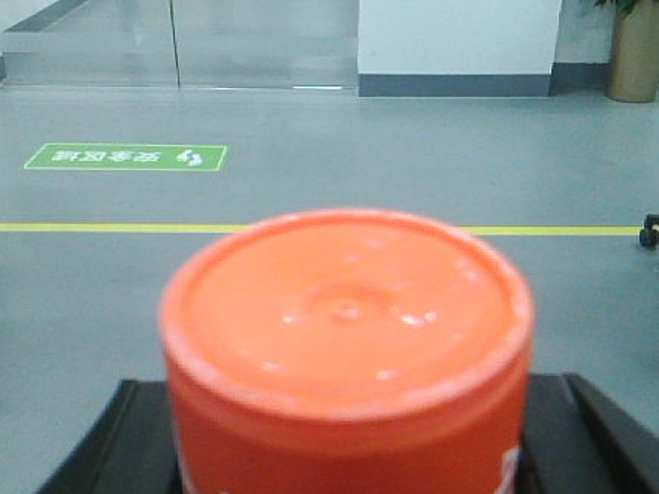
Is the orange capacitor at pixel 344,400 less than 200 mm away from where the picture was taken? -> yep
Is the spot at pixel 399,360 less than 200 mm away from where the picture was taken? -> yep
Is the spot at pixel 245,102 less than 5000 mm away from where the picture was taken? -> yep
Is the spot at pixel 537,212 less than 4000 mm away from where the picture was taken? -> yep
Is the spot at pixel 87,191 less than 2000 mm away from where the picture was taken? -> nope
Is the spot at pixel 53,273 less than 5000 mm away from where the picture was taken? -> yep
